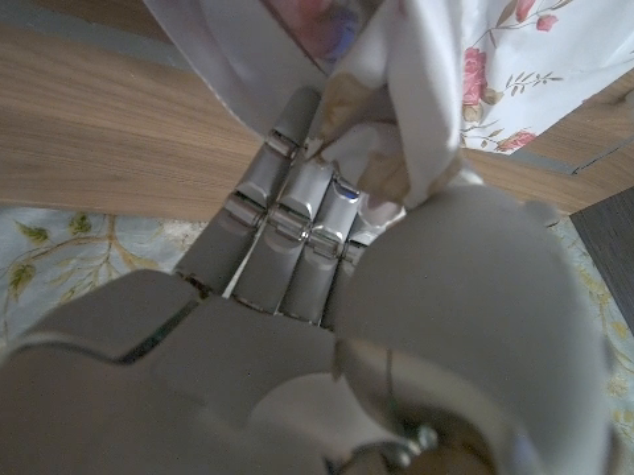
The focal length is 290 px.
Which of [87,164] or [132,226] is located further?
[132,226]

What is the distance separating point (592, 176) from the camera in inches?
20.77

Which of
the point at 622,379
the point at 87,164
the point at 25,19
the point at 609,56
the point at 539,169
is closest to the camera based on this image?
the point at 25,19

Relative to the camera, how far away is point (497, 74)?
0.260 m

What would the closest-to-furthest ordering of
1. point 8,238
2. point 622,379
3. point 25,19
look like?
point 25,19 → point 8,238 → point 622,379

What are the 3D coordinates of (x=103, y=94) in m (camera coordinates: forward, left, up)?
(0.261, 0.186, 0.115)

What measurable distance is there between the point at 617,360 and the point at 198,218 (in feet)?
3.270

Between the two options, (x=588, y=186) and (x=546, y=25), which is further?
(x=588, y=186)

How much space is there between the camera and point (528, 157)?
1.461 ft

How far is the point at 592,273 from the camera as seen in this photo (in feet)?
2.553

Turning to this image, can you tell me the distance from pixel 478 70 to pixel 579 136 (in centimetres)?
27.9

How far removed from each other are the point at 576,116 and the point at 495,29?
0.248m

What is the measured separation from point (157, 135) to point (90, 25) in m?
0.103

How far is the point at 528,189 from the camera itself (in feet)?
1.755

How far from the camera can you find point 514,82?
266 millimetres

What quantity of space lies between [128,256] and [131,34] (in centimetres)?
28.6

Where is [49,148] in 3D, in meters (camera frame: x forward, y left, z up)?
(0.304, 0.272, 0.083)

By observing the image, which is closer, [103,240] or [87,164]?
[87,164]

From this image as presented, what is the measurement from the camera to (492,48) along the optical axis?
0.241 m

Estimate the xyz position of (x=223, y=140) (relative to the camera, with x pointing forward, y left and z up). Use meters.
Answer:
(0.328, 0.102, 0.098)

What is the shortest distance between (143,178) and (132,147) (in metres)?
0.053

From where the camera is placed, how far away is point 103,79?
0.250 meters

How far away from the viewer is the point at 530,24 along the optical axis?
22.2 centimetres
